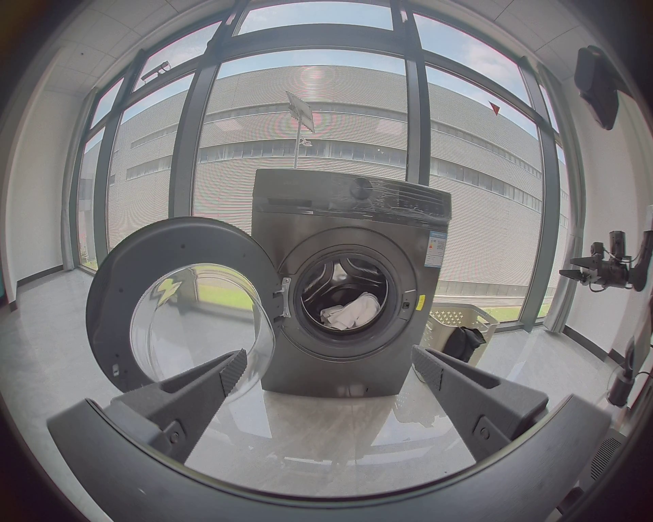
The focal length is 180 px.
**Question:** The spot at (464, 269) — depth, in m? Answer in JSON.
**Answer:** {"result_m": 1.047}

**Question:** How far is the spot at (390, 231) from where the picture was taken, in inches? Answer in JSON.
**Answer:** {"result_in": 19.5}

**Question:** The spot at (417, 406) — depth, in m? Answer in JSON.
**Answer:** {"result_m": 0.596}

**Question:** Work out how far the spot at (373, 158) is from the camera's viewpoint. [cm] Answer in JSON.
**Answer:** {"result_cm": 94.2}

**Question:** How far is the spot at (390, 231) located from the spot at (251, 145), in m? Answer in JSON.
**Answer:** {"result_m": 1.038}

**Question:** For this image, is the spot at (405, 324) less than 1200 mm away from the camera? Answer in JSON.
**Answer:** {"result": true}

